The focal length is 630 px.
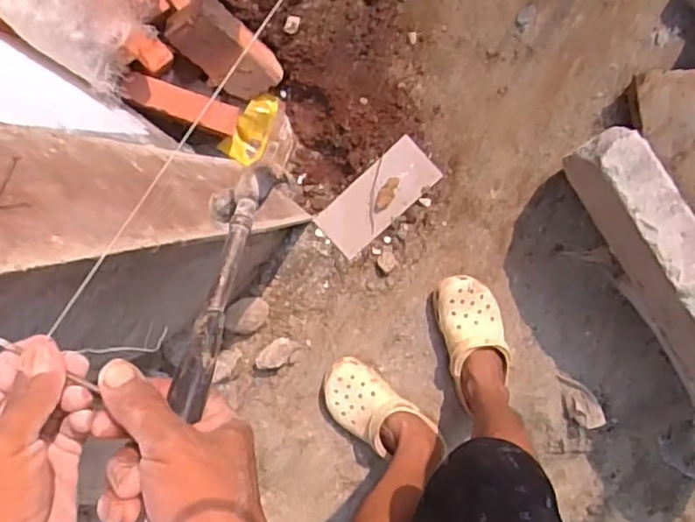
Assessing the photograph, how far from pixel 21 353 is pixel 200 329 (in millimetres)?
99

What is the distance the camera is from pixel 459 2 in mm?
1073

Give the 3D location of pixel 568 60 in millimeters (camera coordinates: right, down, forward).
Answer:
(380, -344, 1092)

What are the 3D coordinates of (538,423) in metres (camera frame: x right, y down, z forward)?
(0.340, 0.289, 1.128)

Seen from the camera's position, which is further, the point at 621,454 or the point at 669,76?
the point at 621,454

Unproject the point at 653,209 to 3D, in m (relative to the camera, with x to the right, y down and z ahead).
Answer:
(0.422, -0.071, 0.874)

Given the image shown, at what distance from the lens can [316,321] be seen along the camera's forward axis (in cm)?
115.2

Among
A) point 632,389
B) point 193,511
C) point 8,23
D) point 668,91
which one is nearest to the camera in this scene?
point 193,511

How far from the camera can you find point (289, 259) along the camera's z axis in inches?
45.70

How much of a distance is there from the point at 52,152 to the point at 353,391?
0.678 m

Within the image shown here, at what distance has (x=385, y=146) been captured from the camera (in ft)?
3.624

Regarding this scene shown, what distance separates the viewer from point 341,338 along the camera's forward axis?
1.137 metres

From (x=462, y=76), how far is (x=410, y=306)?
41.1cm

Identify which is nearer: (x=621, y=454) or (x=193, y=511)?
(x=193, y=511)

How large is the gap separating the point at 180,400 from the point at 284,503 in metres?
0.863

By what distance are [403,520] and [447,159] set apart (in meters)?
0.598

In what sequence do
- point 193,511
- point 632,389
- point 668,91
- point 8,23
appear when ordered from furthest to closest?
point 632,389 → point 668,91 → point 8,23 → point 193,511

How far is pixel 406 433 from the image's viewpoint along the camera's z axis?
41.44 inches

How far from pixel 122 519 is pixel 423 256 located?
858mm

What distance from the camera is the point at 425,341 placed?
3.695 ft

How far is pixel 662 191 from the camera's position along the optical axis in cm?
86.9

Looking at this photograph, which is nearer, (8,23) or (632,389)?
(8,23)

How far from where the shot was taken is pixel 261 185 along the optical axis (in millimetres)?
444
